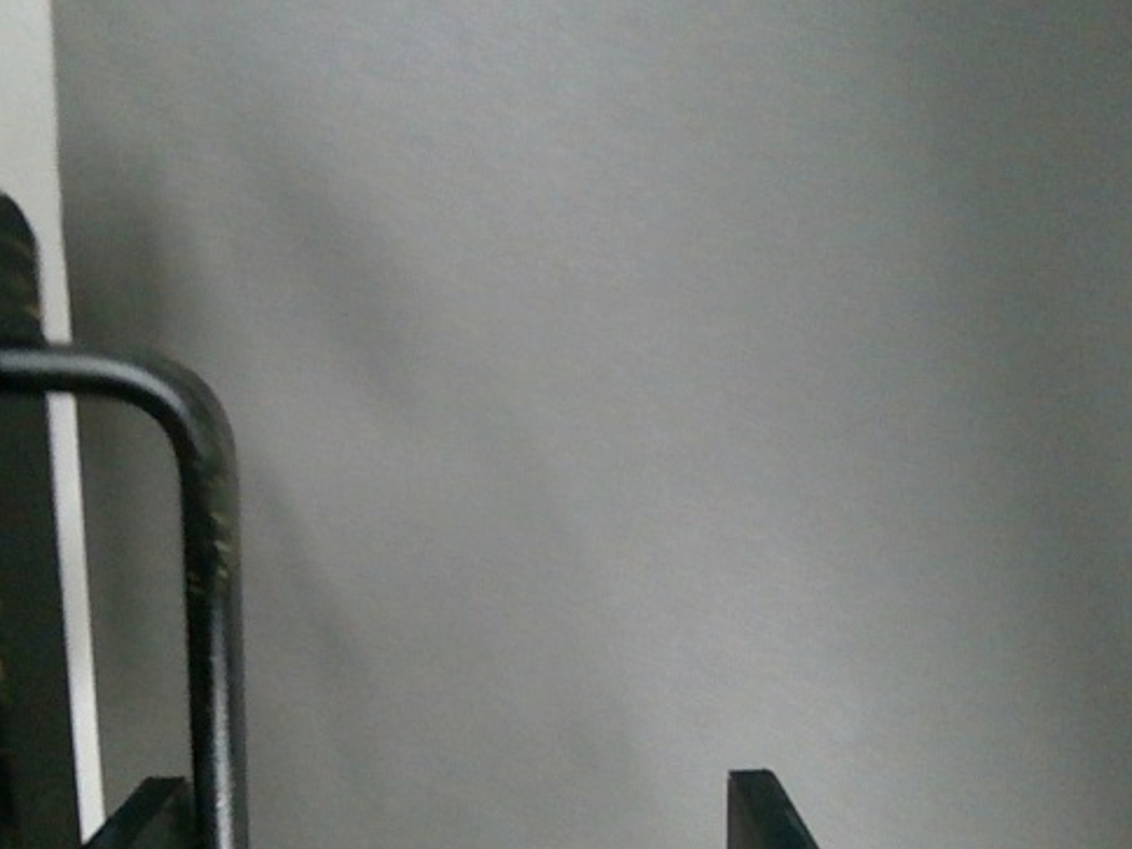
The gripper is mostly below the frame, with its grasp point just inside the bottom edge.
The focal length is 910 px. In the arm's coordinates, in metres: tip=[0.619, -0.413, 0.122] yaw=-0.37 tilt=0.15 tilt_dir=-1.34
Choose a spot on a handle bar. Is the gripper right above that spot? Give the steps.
Handle bar: pixel (209, 688)
Where the gripper would land: (456, 598)
Error right in the picture ≈ -0.040 m
Error up in the picture ≈ 0.035 m (measured parallel to the ground, though from here the point appears below the landing spot)
Picture right, in the arm's axes = (cos(yaw), sin(yaw)) = (cos(-0.37), sin(-0.37)) = (0.932, -0.362)
Picture up, in the arm's axes = (-sin(yaw), cos(yaw)) = (0.362, 0.932)
Move = error right × picture right + error up × picture up = -0.040 × (0.932, -0.362) + 0.035 × (0.362, 0.932) = (-0.025, 0.047) m
Target = tip + move = (0.619, -0.413) + (-0.025, 0.047) = (0.594, -0.366) m
Length of the move = √((-0.025)² + 0.047²) = 0.053 m
Lined up (within 0.02 m)? 0.053 ≥ 0.02, so no
